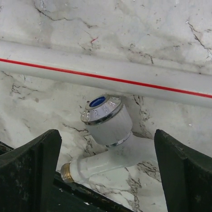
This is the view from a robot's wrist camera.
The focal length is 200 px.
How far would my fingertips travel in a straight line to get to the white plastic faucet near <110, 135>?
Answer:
0.7 cm
